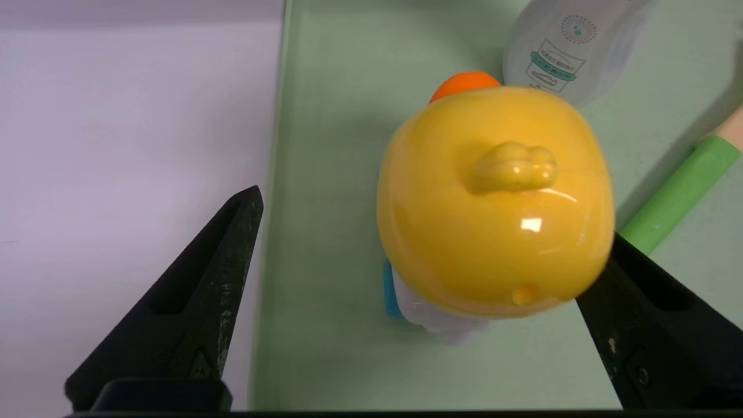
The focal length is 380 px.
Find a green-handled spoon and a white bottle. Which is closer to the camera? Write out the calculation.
Green-handled spoon: pixel (679, 201), depth ≈ 15.9 cm
White bottle: pixel (571, 46), depth ≈ 13.1 cm
Depths: 13.1 < 15.9
Closer to the camera: white bottle
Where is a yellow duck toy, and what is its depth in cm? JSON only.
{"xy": [493, 203], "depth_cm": 6.1}
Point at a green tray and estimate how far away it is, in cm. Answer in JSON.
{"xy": [325, 116], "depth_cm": 19.3}
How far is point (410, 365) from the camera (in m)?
0.17
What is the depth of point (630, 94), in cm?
18.2
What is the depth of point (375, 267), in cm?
17.7
